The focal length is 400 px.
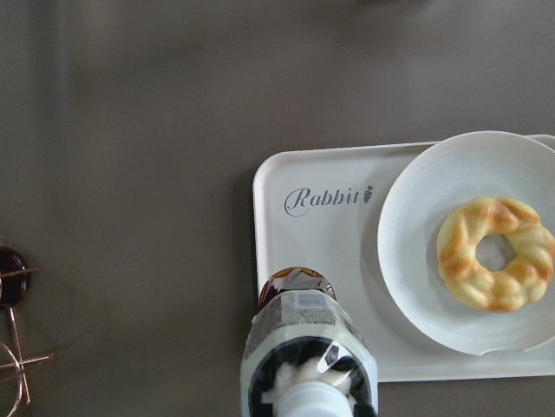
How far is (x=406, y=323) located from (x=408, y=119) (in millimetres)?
198

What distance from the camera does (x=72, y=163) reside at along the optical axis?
415mm

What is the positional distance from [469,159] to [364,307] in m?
0.173

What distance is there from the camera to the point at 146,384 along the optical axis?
15.83 inches

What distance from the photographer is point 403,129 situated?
39.4cm

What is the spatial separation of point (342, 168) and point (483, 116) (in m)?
0.145

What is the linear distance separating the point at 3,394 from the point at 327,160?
0.410 m

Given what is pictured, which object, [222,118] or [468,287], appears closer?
[468,287]

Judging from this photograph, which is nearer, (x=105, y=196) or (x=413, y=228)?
(x=413, y=228)

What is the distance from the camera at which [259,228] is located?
0.394 m

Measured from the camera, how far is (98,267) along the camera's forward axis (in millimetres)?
410

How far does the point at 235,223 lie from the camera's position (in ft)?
1.319

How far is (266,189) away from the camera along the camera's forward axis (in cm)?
39.8

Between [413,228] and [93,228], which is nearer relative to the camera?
[413,228]

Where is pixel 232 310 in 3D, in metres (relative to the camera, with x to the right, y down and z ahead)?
(-0.045, 0.103, 0.399)

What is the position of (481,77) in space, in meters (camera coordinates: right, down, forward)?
(0.198, -0.126, 0.391)

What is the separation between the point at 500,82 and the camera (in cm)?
39.0

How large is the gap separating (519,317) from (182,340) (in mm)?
324

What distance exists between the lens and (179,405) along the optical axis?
1.309ft

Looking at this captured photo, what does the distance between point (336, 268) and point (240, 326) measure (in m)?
0.111

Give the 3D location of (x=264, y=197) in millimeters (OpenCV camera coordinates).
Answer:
(-14, -9, 397)
